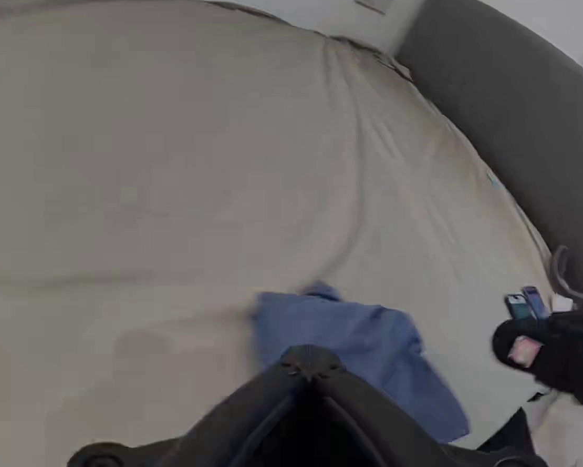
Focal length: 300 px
**The surface at (449, 290) and the surface at (449, 186): which of them is farther from the lens? Tell me briefly.**
The more distant is the surface at (449, 186).

**Depth estimate for the surface at (483, 82), please. Tell me briefly.**
It's roughly 33.9 in from the lens.

**How much farther than the surface at (109, 382) is the surface at (86, 242) from the camera? Tell me briefly.**
I'd say 2.7 in.

**Find the real distance, not the image one, between the surface at (449, 186) and the surface at (510, 94). Tell me briefly.**
Close to 20.4 in.

**Distance from camera to the surface at (510, 94) minus distance to the surface at (91, 118): what is it? Tell me briefly.**
By about 14.9 in.

